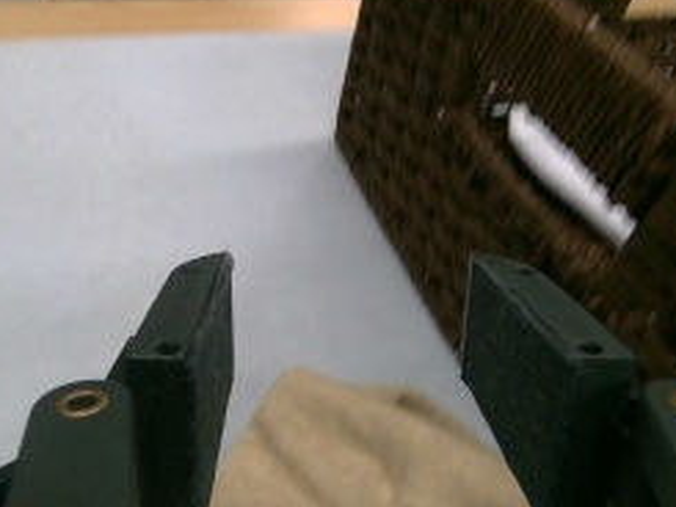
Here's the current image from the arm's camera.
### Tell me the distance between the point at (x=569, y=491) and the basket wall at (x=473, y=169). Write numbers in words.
one hundred forty-seven millimetres

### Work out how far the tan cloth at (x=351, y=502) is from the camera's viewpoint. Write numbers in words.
one hundred eighty-six millimetres

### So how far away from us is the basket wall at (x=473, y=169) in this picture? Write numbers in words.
two hundred twelve millimetres

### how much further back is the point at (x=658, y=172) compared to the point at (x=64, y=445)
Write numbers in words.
eighty-five millimetres

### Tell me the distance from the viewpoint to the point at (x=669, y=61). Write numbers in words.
three hundred fifty-eight millimetres

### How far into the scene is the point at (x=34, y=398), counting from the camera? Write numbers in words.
one hundred ninety-three millimetres

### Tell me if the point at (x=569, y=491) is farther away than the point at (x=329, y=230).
no

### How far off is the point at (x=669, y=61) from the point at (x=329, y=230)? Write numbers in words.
two hundred thirty-one millimetres

